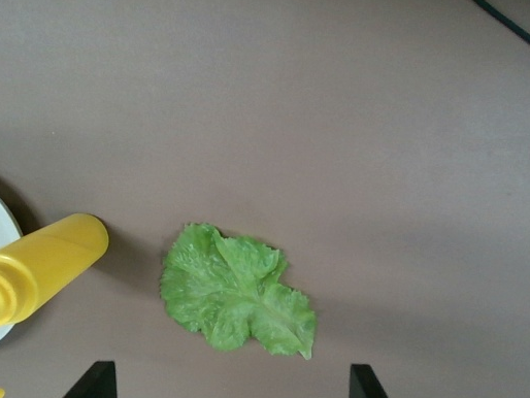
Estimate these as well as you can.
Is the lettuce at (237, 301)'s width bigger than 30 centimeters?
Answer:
No
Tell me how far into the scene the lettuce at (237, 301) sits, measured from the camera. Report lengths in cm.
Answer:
About 37.3 centimeters
